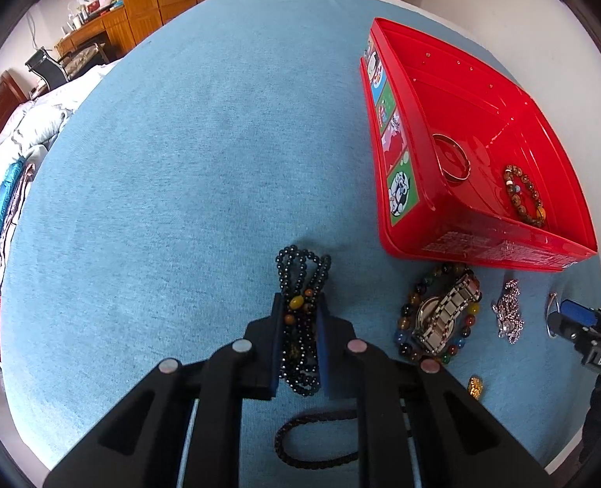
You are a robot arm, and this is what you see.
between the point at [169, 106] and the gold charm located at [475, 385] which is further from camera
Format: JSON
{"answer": "point at [169, 106]"}
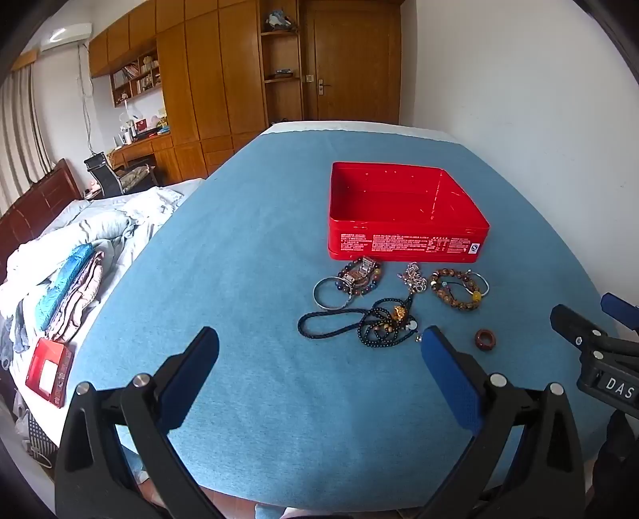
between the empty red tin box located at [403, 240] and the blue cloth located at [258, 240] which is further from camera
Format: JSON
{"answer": "blue cloth"}
